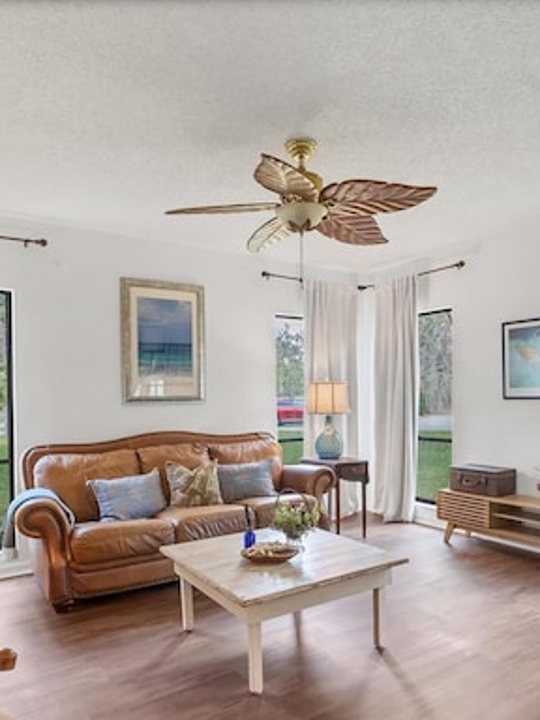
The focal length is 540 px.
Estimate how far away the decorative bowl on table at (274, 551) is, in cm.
280.9
